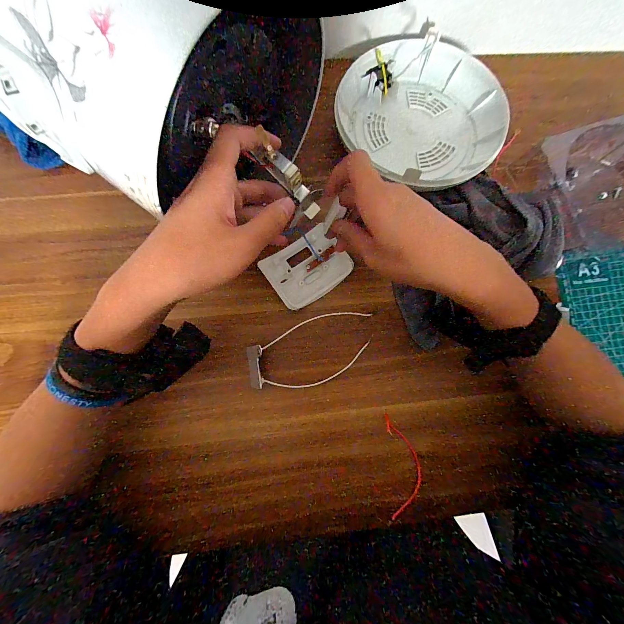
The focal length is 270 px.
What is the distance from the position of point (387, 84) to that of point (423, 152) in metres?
0.100

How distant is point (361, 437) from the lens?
1.059 feet

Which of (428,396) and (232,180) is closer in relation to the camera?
(232,180)

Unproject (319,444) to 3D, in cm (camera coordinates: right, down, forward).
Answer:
(0.9, 15.7, 32.0)

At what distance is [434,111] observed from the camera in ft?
1.170

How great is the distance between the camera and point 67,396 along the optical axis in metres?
0.197

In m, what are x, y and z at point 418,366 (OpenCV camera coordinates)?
(0.125, 0.064, 0.317)

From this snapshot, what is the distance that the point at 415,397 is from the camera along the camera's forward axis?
12.49 inches

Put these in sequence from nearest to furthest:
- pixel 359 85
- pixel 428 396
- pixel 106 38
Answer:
1. pixel 106 38
2. pixel 428 396
3. pixel 359 85

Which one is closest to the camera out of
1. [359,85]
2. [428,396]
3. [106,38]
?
[106,38]

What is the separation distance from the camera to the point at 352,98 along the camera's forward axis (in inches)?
13.86

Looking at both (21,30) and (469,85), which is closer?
(21,30)

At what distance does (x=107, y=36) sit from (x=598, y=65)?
577 millimetres

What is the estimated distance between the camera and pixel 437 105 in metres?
0.358

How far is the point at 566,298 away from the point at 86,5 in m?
0.523

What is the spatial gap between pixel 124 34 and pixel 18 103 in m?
0.106

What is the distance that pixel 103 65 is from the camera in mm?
149

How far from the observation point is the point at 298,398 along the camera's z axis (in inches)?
12.70

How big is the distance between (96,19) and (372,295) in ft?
0.971

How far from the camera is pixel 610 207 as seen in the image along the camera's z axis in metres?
0.374

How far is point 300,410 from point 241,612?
6.53 inches

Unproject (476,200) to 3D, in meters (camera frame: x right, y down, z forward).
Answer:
(0.189, -0.128, 0.309)

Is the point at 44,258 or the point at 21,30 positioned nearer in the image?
the point at 21,30
